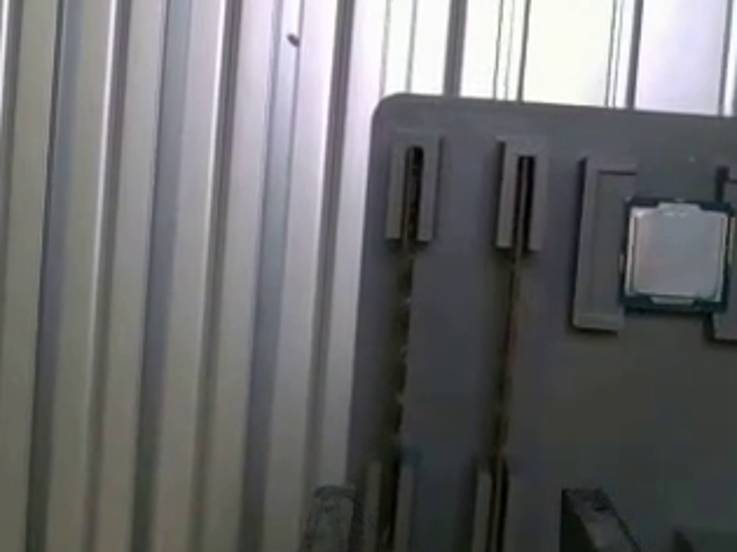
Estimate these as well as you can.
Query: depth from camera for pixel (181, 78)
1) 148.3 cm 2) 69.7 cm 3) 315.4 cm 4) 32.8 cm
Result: 4) 32.8 cm
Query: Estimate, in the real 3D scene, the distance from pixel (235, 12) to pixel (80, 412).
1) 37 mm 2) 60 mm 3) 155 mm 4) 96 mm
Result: 3) 155 mm
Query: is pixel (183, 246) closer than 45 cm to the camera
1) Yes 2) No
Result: 1) Yes
